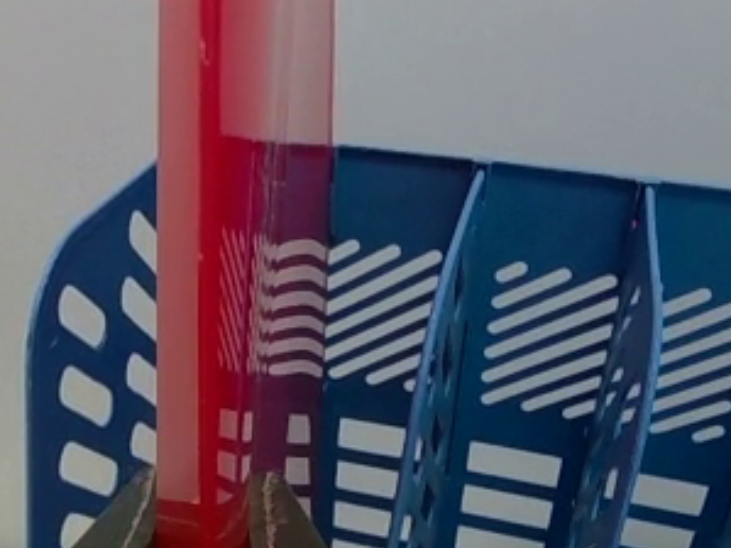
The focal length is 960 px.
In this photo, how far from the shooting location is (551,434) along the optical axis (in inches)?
14.05

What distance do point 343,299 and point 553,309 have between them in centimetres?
7.3

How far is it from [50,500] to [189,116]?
7.10 inches

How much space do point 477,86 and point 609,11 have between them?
6.4 centimetres

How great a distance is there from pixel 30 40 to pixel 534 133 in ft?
0.77

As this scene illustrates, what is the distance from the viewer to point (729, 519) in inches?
13.73

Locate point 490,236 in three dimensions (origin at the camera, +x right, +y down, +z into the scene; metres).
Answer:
(0.041, -0.012, 0.332)

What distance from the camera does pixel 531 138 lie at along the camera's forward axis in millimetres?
473

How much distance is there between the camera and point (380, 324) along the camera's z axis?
1.158ft

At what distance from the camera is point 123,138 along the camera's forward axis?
0.45 meters

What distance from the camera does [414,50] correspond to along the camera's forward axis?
0.45 m

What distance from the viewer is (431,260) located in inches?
13.34

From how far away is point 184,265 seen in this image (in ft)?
0.34

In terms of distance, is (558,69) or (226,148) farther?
(558,69)

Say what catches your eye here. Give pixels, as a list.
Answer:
- red folder (245, 35)

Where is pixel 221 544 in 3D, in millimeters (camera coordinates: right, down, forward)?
(-17, 33, 113)

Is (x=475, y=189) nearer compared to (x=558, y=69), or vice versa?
(x=475, y=189)

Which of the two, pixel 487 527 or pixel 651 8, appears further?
pixel 651 8
